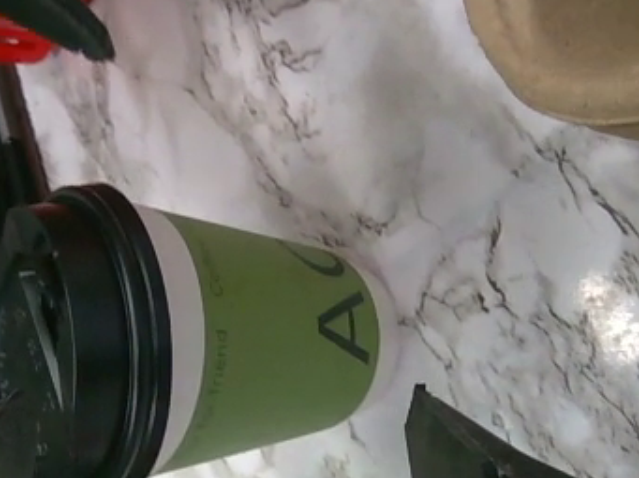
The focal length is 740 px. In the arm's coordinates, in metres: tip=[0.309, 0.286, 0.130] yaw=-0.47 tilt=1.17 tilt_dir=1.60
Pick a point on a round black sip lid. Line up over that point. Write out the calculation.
Round black sip lid: pixel (81, 323)
Going straight down, the gripper lands at: (516, 395)
Error right in the image: about -0.040 m
Error up in the image: about 0.020 m
Image right, in the arm's axes = (cos(yaw), sin(yaw)) = (cos(-0.47), sin(-0.47)) = (0.892, -0.453)
Image up, in the arm's axes = (-sin(yaw), cos(yaw)) = (0.453, 0.892)
Move = error right * image right + error up * image up = -0.040 * (0.892, -0.453) + 0.020 * (0.453, 0.892) = (-0.027, 0.036) m
New position = tip + move = (0.309, 0.286) + (-0.027, 0.036) = (0.282, 0.322) m
Length of the move = sqrt((-0.027)^2 + 0.036^2) = 0.045 m
Lined up already (within 0.02 m)? 0.045 >= 0.02, so no
